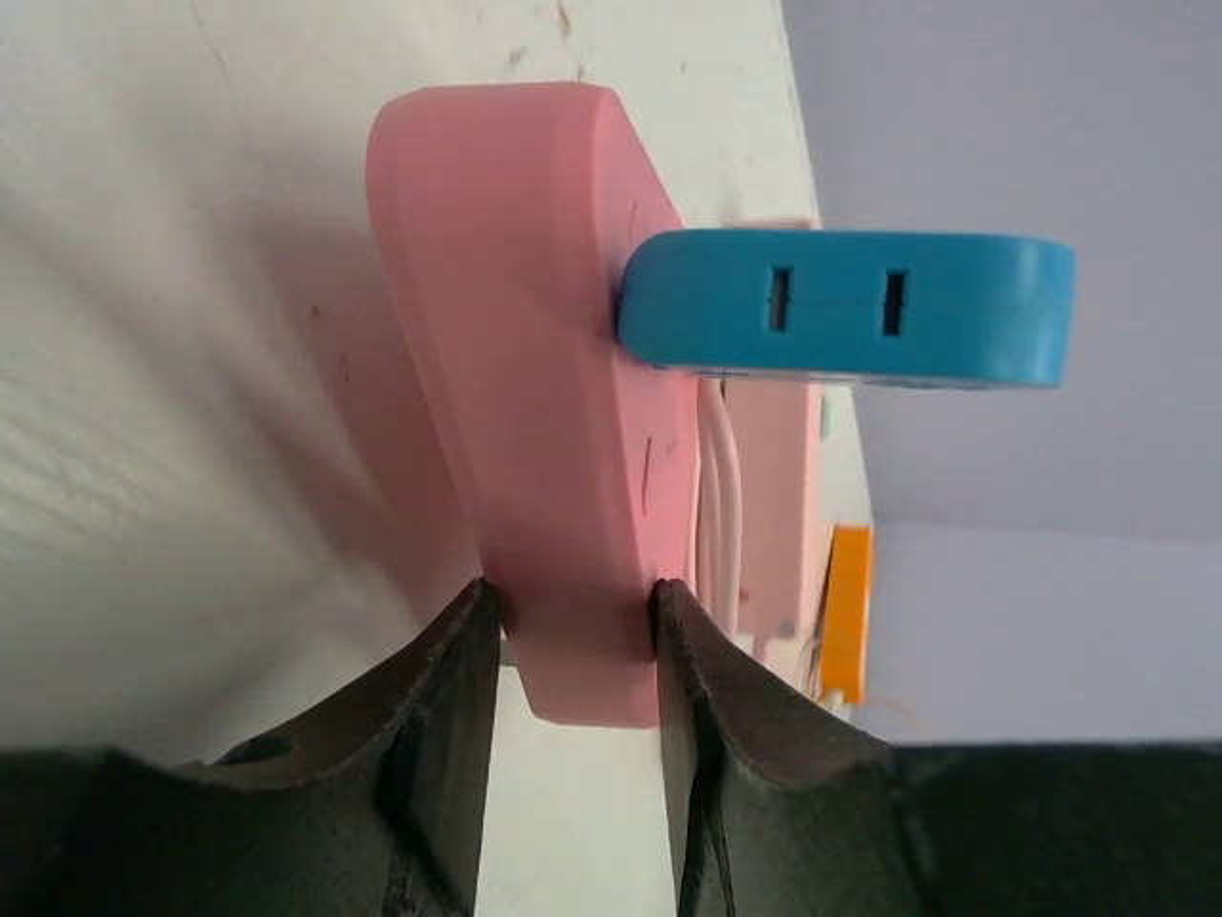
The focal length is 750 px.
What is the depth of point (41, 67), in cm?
9.9
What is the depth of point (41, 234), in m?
0.099
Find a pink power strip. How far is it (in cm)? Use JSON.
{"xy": [516, 195], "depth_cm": 8.6}
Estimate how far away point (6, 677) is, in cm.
9.8
